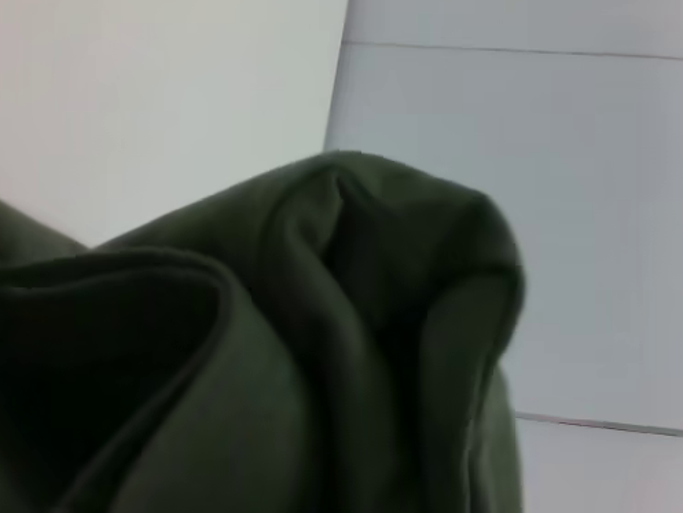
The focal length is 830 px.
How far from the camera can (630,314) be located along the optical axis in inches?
29.45

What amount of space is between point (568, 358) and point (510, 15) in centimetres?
35.7

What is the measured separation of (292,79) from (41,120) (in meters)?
0.40

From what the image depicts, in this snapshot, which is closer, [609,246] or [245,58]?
[245,58]

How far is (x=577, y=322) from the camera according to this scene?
0.75 metres

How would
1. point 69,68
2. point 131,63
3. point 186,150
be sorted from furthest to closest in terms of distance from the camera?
point 186,150
point 131,63
point 69,68

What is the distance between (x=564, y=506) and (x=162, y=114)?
1.650 ft

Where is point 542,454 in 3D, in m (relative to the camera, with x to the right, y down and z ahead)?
(0.171, 0.170, 0.719)

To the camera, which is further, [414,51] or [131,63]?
[414,51]

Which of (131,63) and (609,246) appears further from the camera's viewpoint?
(609,246)

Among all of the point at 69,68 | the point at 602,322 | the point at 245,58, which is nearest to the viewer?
the point at 69,68

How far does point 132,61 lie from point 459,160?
1.708ft

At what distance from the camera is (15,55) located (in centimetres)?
25.0

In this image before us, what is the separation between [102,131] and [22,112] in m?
0.06

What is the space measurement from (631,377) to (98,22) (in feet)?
1.89

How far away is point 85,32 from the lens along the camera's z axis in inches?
11.62

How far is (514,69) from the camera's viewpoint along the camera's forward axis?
0.84 metres

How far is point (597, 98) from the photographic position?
82.1cm

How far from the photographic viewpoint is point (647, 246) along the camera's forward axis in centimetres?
76.6

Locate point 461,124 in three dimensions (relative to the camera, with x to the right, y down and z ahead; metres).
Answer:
(0.118, -0.130, 0.832)

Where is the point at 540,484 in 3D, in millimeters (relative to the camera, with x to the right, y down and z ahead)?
(168, 193, 712)

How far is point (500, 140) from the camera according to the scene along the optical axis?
820 mm

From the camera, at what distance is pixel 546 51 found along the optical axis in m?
0.84
